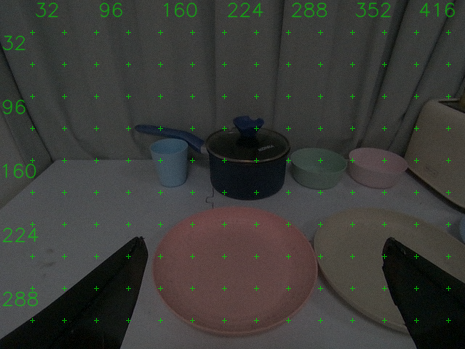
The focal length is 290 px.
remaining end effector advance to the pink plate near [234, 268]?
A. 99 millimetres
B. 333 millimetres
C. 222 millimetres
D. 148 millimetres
C
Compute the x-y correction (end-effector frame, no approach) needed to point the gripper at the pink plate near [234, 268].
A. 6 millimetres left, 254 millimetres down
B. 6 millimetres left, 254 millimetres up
A
